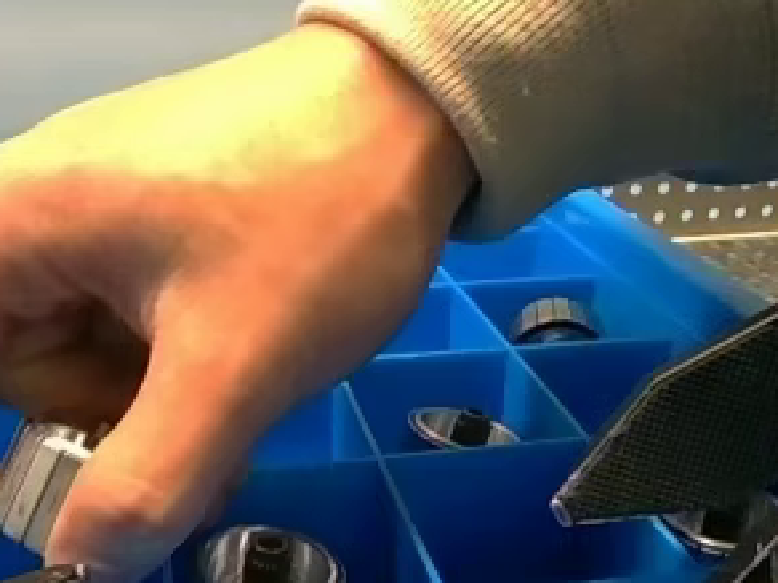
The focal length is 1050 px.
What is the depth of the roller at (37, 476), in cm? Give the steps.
Actual size ≈ 2.4 cm
Edges: (7, 536), (62, 427)
Apparent size = √((62 - 7)² + (536 - 427)²) = 122 px
Distance from the camera = focal length × actual size / apparent size = 1050 × 2.4 / 122 = 20.7 cm
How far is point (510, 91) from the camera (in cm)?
18.4
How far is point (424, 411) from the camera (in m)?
0.290
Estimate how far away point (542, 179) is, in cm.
19.9
